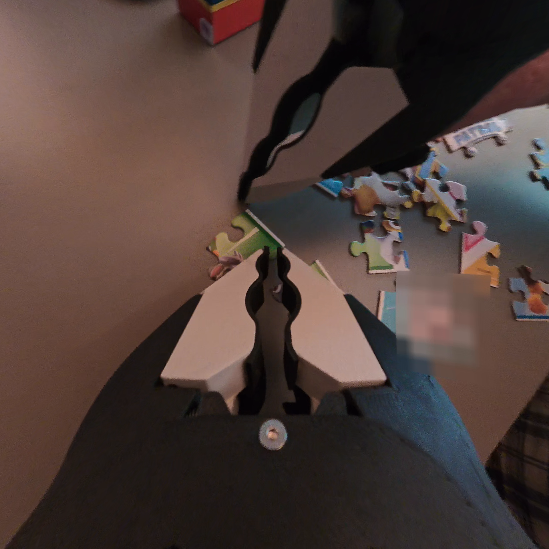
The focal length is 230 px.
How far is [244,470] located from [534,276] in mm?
268

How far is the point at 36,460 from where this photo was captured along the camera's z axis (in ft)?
0.380

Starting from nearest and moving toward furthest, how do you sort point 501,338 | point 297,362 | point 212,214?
1. point 297,362
2. point 212,214
3. point 501,338

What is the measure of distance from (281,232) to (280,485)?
0.448ft

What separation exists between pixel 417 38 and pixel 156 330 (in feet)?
0.413

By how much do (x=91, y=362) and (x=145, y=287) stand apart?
0.049m

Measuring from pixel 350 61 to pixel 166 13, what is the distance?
176mm

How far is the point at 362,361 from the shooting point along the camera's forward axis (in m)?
0.069

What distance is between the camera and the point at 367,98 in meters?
0.085

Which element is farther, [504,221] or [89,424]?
[504,221]

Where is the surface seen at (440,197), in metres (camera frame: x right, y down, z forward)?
(0.134, -0.062, 0.186)

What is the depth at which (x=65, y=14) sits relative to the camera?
161 millimetres

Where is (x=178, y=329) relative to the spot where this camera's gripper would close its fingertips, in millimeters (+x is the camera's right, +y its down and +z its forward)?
(-33, 34, -73)

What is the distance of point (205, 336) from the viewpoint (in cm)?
7.6

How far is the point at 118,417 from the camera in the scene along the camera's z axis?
56 mm

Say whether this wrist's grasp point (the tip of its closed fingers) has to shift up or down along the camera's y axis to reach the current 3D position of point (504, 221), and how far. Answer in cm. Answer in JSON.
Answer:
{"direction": "up", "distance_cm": 2.9}

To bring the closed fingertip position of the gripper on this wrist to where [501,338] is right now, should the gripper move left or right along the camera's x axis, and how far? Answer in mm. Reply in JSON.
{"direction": "right", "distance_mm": 173}

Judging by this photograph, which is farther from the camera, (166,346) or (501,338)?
(501,338)

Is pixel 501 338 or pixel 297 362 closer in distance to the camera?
pixel 297 362

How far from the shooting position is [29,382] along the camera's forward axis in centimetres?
12.1

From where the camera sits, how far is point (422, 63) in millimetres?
73

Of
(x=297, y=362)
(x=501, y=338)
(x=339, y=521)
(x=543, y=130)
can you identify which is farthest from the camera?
(x=543, y=130)

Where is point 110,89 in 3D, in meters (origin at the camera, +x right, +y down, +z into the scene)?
(-0.112, -0.127, 0.157)

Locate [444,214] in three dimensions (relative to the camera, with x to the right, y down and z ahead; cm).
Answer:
(13.6, -4.8, 18.5)

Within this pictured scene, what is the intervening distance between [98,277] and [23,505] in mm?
115

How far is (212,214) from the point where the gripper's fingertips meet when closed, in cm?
4.9

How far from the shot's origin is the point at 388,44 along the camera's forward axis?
8.5 centimetres
